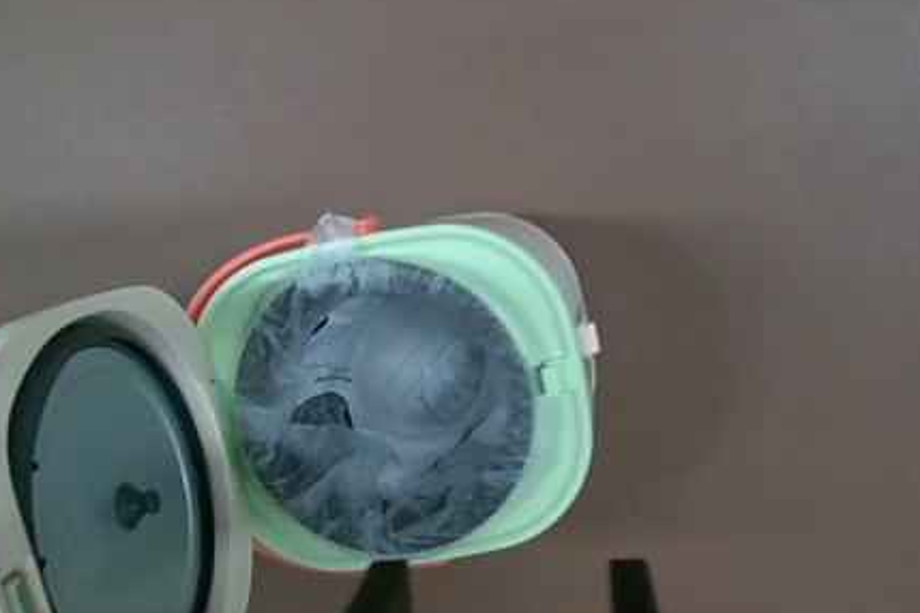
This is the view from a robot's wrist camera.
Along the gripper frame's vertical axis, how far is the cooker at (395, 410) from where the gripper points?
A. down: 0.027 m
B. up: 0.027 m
A.
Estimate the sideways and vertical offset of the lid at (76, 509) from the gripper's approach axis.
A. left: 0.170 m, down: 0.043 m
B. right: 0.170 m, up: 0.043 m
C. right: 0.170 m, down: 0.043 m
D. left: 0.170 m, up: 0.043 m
A.
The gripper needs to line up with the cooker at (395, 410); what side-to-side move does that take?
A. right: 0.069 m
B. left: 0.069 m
B.
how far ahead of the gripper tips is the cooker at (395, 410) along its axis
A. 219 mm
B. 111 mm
A.
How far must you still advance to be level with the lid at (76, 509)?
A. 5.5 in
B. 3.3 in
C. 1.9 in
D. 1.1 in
A.
